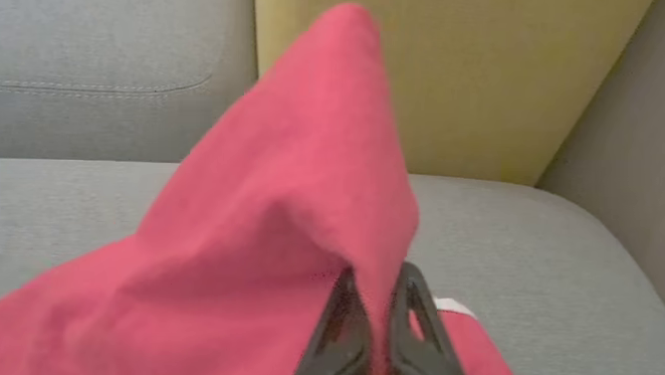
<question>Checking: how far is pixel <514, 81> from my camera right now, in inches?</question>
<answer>Roughly 16.5 inches from the viewpoint.</answer>
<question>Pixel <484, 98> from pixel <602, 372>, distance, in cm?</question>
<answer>About 24.2 centimeters, straight-line.</answer>
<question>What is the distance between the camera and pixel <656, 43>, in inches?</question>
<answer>Maybe 16.5 inches.</answer>
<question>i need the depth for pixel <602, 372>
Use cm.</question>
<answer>Roughly 27.9 centimeters from the viewpoint.</answer>
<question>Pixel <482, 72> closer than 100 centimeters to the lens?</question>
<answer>Yes</answer>
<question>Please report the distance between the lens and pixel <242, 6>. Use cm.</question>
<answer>Looks like 59.0 centimeters.</answer>
